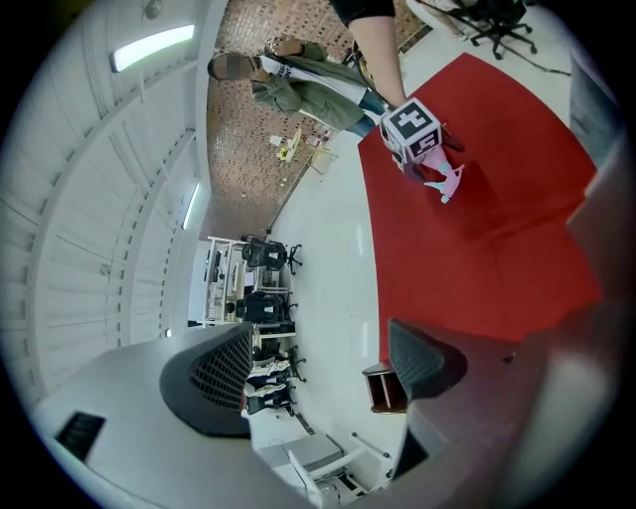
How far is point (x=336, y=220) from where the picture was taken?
197.9 centimeters
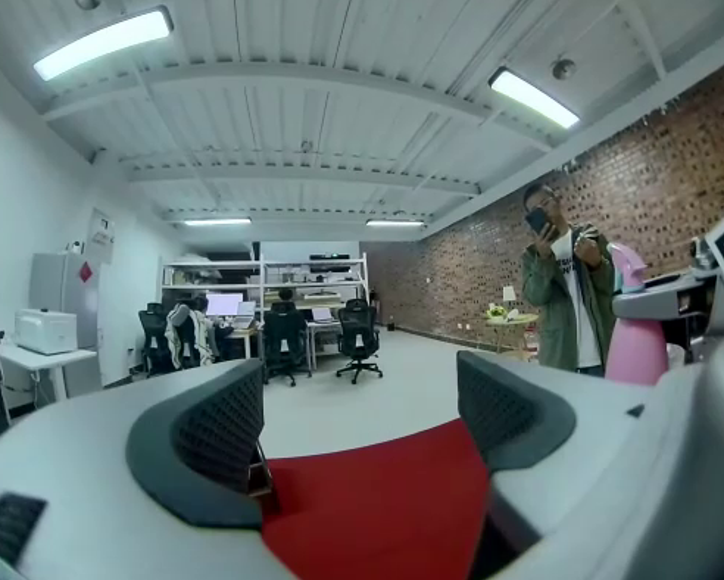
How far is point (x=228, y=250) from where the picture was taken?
411.9 centimeters
